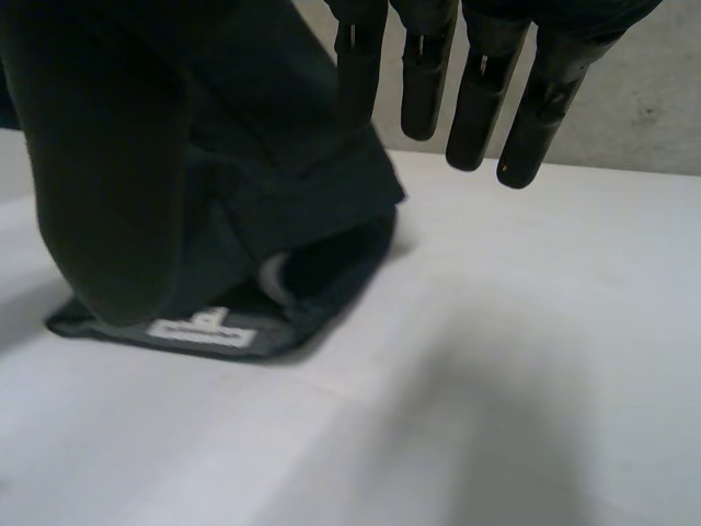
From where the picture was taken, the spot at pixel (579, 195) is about 55.6 centimeters away.
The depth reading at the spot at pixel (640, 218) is 49.7 centimeters.
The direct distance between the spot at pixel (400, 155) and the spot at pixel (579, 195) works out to 29.1 centimeters.
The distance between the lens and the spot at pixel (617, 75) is 55.2 centimeters.
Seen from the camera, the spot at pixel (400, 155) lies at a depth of 73.2 centimeters.
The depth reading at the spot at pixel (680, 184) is 54.3 centimeters.
